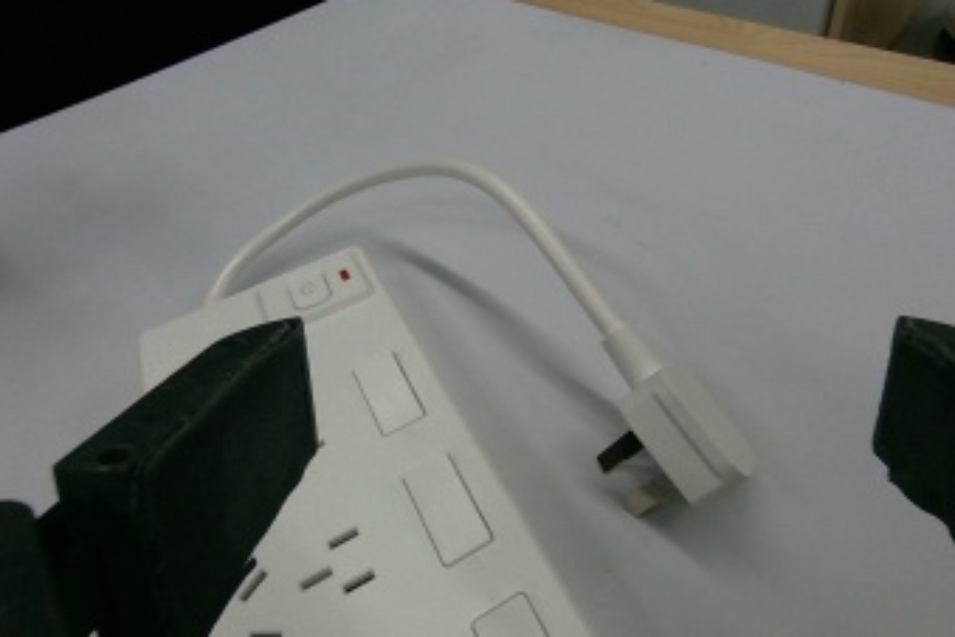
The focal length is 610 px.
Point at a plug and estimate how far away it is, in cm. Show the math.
Pixel: (683, 429)
Endpoints: (605, 342), (701, 499)
Size in pixels = √((701 − 605)² + (499 − 342)²) = 184 px
Real size ≈ 4.9 cm
Depth = focal length × real size ÷ size in pixels = 610 × 4.9 ÷ 184 = 16.2 cm
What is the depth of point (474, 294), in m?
0.25
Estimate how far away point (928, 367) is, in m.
0.08
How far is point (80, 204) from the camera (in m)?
0.33
